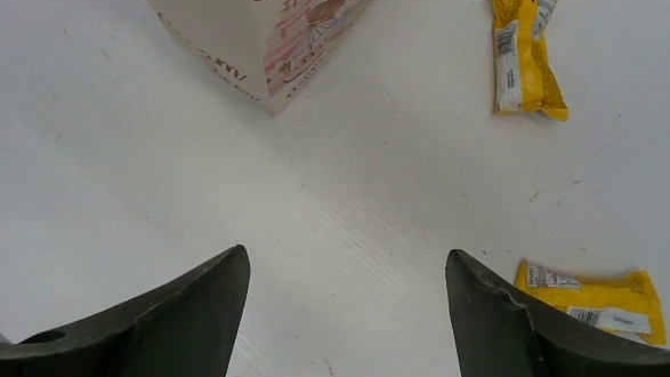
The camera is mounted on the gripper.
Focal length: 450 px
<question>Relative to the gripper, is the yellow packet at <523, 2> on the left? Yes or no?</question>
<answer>no</answer>
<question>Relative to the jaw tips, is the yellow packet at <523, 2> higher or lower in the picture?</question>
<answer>higher</answer>
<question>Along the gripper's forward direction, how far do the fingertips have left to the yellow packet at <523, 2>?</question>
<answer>12.1 inches</answer>
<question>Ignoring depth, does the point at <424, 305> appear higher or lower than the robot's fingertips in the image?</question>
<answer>lower</answer>
